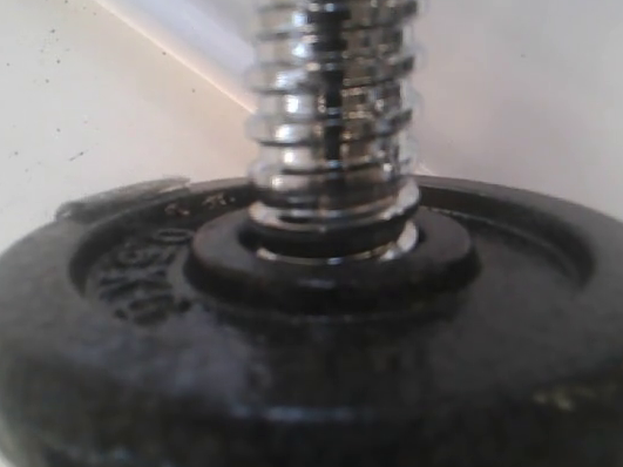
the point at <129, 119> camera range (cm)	17.2
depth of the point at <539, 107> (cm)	18.1
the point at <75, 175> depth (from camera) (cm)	17.2
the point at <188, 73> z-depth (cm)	17.2
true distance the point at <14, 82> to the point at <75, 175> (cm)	3.1
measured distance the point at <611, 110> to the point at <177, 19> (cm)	13.8
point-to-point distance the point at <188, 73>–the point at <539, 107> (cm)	11.0
